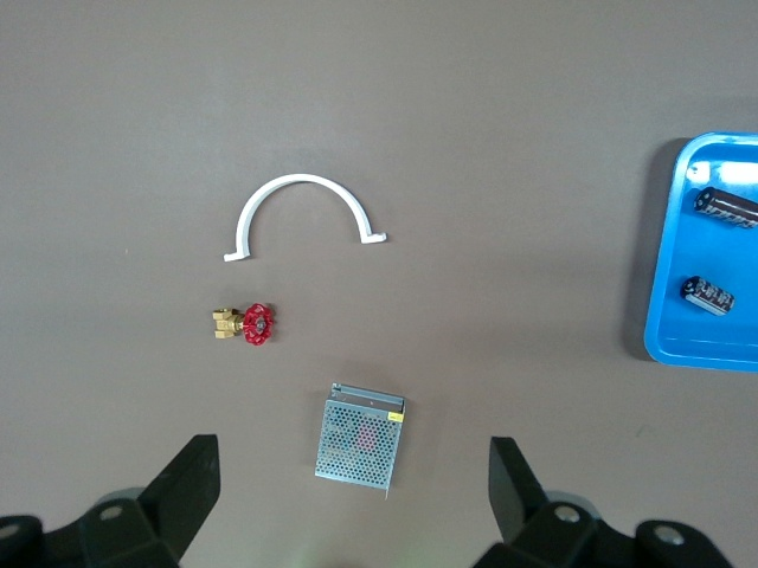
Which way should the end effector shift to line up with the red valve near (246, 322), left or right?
left
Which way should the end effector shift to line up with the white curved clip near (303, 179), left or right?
left
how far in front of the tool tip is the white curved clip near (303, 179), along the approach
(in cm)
40
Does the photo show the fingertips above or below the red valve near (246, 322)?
below
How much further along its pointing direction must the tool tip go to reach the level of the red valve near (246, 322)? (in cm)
39
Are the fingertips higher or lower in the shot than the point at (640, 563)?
higher
